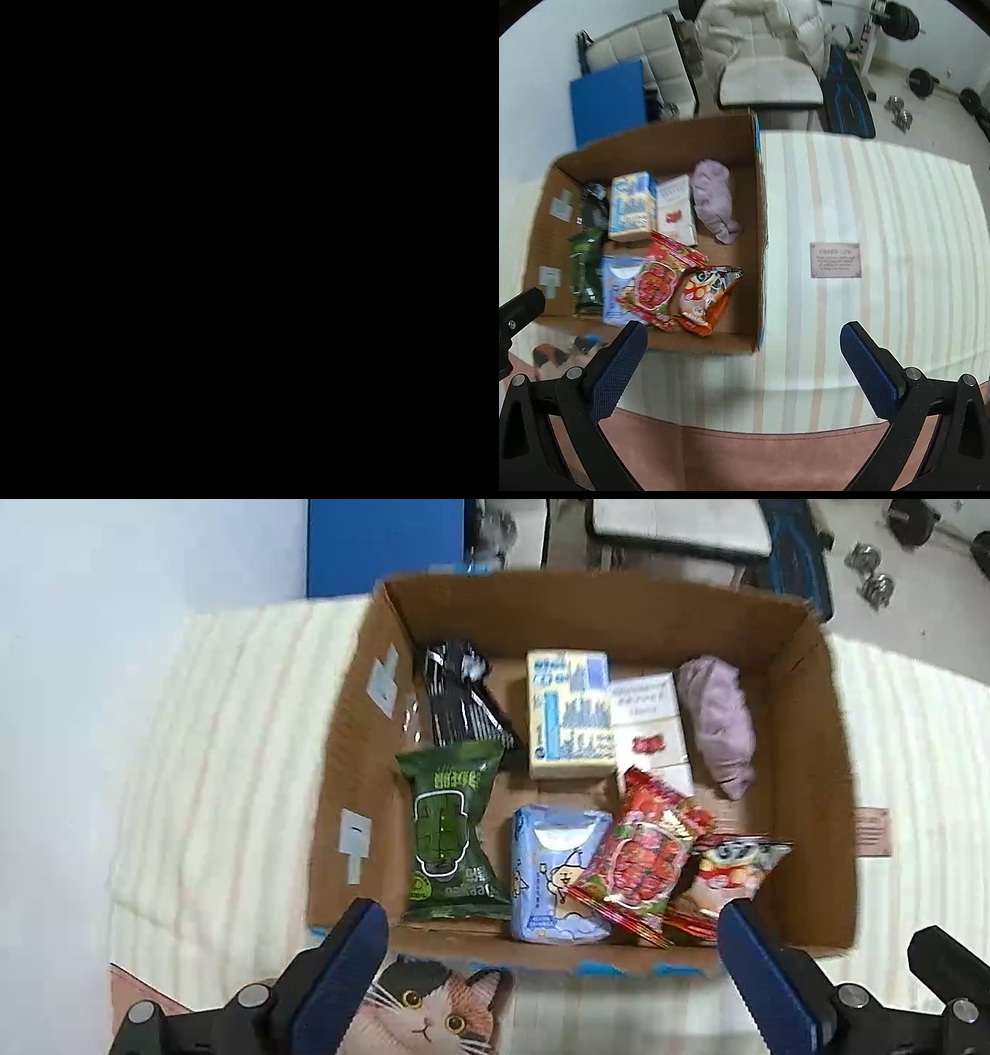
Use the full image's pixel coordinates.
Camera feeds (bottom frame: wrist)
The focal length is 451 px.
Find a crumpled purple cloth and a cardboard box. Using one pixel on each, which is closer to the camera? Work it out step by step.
Crumpled purple cloth: pixel (720, 724), depth ≈ 32.0 cm
Cardboard box: pixel (826, 747), depth ≈ 27.5 cm
Depths: 27.5 < 32.0
Answer: cardboard box
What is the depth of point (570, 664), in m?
0.335
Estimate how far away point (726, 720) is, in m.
0.320
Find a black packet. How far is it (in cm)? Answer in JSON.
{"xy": [460, 704], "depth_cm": 34.0}
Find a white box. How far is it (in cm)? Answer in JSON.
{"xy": [649, 724], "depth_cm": 35.1}
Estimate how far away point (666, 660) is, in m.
0.372
